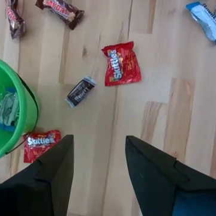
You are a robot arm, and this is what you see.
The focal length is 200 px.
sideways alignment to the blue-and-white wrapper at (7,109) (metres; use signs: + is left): +0.164
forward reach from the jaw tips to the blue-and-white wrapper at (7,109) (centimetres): 27.5
